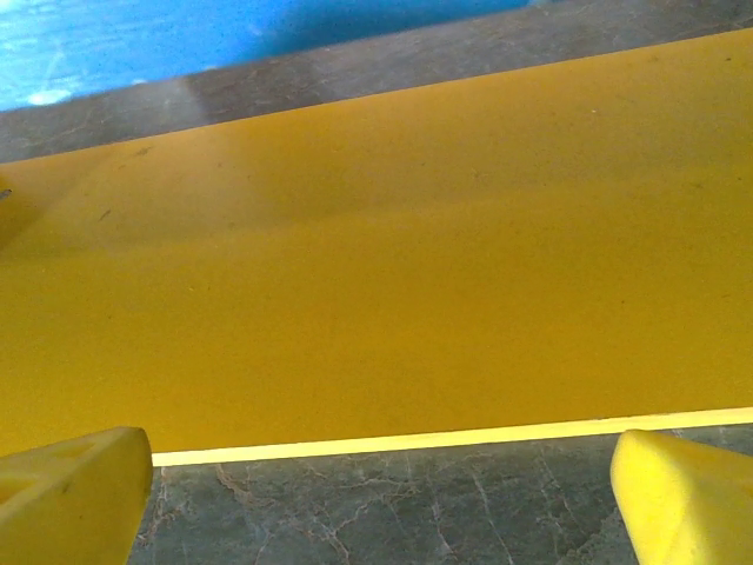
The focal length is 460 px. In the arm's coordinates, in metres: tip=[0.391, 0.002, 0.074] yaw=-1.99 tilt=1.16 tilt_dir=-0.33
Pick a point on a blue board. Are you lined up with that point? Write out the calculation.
Blue board: pixel (66, 50)
Where the gripper would land if lowered vertically: (422, 519)
Offset right in the image: about -0.260 m
Offset up in the image: about 0.343 m
Image right, in the arm's axes = (cos(yaw), sin(yaw)) = (cos(-1.99), sin(-1.99)) = (-0.407, -0.913)
Image up, in the arm's axes = (-sin(yaw), cos(yaw)) = (0.913, -0.407)
Move = offset right * image right + offset up * image up = -0.260 * (-0.407, -0.913) + 0.343 * (0.913, -0.407) = (0.419, 0.098) m
Goal = tip + move = (0.391, 0.002) + (0.419, 0.098) = (0.810, 0.100) m
Length of the move = sqrt(0.419^2 + 0.098^2) = 0.430 m
Lined up (within 0.02 m)? 0.430 >= 0.02, so no
